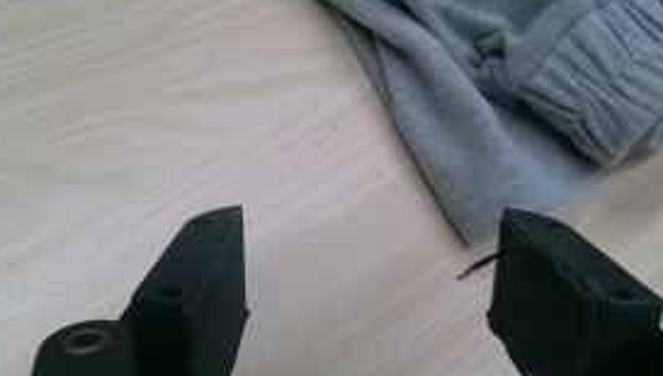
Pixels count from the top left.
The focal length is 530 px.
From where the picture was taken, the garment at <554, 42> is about 18.6 cm away.
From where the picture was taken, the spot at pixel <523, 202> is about 17.4 cm away.
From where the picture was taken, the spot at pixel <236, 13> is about 22.9 cm away.
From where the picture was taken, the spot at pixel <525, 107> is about 20.2 cm away.
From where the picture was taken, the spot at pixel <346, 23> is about 23.2 cm away.
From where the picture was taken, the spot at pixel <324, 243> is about 17.2 cm away.
